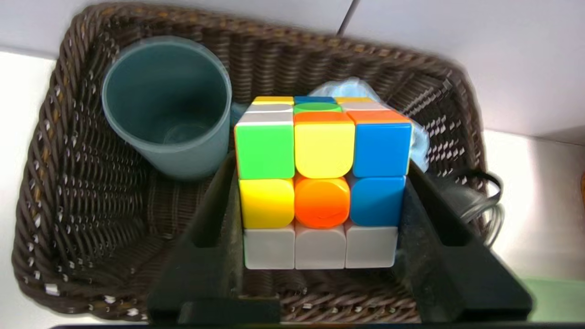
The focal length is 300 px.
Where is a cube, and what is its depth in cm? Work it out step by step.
Location: (320, 182)
Edge pixels: (294, 202), (349, 203)
Size in the image = sqrt((349 - 294)^2 + (203 - 202)^2) = 55 px
Actual size: about 1.8 cm
Distance = focal length * actual size / size in the image = 300 * 1.8 / 55 = 9.8 cm
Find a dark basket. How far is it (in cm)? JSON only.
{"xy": [69, 182], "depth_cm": 18.6}
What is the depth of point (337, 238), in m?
0.099
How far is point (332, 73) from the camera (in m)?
0.248
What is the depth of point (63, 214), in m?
0.180
